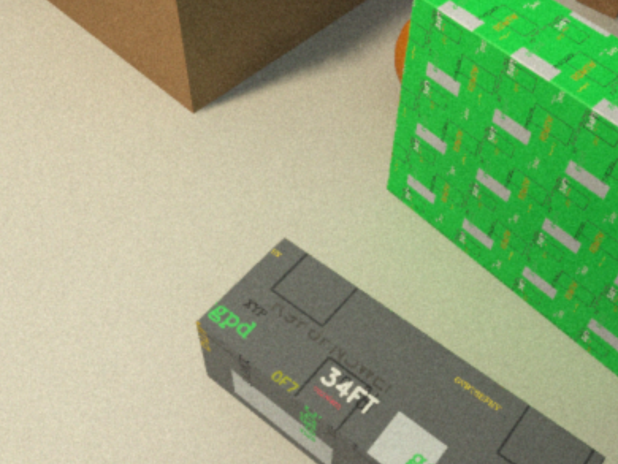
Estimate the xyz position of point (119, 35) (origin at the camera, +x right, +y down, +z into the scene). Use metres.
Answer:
(-0.150, -0.156, 0.613)

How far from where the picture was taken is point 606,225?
0.41m

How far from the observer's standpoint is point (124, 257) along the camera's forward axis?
521 millimetres

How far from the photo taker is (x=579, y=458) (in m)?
0.37

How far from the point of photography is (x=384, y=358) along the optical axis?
405 mm

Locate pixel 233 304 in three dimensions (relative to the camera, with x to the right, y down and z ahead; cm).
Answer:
(-4.1, 4.0, 42.3)

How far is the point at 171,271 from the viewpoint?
51.5cm

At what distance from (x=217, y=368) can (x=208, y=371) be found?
0.064 feet

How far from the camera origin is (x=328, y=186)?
559mm

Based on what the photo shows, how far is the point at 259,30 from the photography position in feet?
1.96

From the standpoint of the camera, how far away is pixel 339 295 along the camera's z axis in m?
0.43
